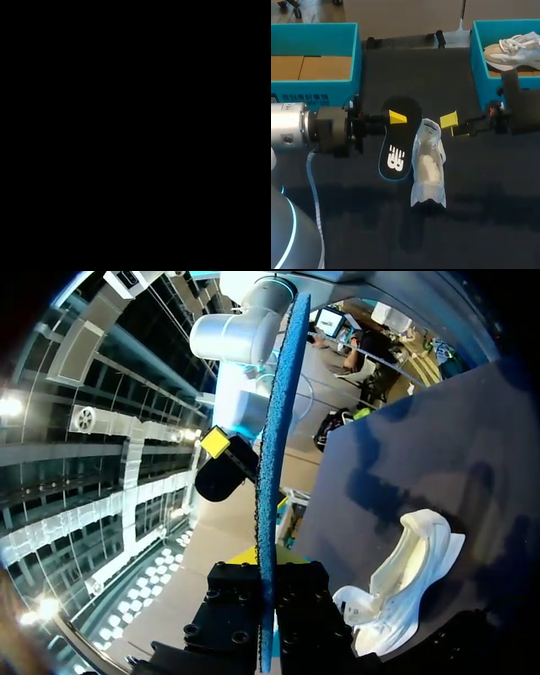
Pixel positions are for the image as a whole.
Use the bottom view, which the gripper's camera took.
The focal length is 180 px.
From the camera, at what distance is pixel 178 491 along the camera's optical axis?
6.720 meters

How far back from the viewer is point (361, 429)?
605mm

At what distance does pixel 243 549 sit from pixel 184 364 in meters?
6.248

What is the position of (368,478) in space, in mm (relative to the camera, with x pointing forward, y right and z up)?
(480, 304, -4)

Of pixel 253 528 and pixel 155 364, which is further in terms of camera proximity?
pixel 155 364

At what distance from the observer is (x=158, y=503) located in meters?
5.867

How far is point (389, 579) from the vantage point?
187mm

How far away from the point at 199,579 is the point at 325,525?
2.196 m

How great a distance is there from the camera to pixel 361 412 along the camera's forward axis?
1.797 meters

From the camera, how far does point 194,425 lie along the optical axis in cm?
690.4

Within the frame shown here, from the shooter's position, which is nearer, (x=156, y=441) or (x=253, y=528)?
(x=253, y=528)

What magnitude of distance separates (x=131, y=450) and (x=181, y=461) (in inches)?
121.89

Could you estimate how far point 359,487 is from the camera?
1.729ft

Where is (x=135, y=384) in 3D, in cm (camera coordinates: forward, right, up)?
(355.9, -386.0, 270.1)

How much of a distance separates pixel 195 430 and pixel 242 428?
7.720m

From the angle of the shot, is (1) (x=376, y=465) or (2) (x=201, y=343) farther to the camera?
(1) (x=376, y=465)

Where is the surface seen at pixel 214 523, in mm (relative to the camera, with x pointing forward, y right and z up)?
(2743, -890, -749)

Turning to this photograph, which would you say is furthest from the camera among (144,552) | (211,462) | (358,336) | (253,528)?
(144,552)

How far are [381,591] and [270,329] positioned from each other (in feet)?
1.691

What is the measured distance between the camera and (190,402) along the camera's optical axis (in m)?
6.255

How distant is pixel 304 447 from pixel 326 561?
1.880m

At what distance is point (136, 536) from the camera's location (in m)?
4.786

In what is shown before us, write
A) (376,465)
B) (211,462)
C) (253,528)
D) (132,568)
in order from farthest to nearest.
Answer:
(132,568) > (253,528) > (376,465) > (211,462)
